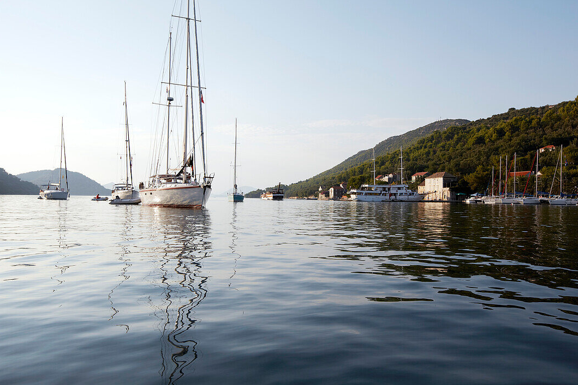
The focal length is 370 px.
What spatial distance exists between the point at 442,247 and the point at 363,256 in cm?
406

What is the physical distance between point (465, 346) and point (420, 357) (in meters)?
0.79

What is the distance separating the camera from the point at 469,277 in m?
8.98

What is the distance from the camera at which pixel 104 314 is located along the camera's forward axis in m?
5.95

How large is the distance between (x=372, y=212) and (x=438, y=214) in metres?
8.20

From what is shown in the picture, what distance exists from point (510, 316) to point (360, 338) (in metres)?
2.78

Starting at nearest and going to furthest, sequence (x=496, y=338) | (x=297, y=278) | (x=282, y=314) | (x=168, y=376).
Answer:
(x=168, y=376) < (x=496, y=338) < (x=282, y=314) < (x=297, y=278)

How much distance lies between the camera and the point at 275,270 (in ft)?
32.4

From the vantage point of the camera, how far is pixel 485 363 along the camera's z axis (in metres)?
4.18

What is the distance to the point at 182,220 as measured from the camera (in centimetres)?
2771

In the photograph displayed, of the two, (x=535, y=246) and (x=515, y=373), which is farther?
(x=535, y=246)

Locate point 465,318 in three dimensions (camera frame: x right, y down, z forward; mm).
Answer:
(2789, 1986, 5871)

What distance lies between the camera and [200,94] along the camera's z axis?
44312mm

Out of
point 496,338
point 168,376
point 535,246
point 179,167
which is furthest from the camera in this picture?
point 179,167

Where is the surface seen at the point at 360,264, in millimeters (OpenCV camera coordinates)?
(2072, 2083, 10777)

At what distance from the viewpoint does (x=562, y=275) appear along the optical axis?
9.13m

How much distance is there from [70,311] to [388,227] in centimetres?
2038

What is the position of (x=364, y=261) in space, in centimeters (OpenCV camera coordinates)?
(228, 209, 1124)

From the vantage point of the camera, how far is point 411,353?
4.45 metres

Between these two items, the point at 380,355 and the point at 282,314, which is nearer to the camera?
the point at 380,355

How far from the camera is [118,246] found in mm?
14185

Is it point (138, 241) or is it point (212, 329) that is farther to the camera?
point (138, 241)

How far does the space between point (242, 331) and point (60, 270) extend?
274 inches
